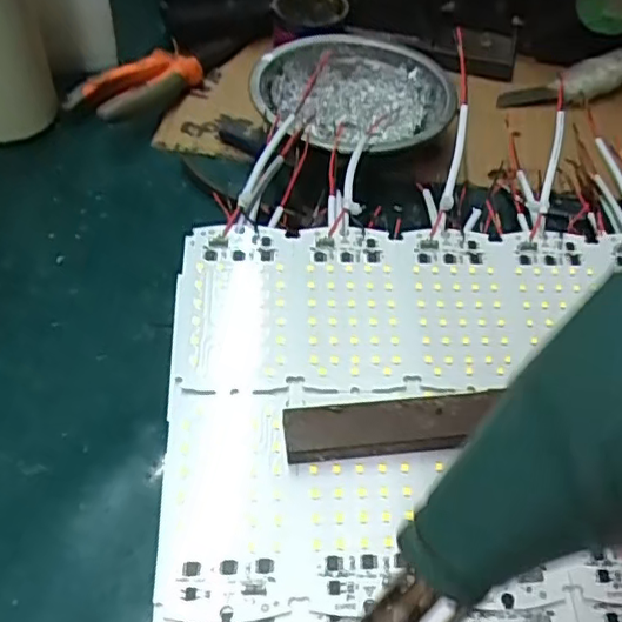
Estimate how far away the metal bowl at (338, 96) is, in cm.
46.0
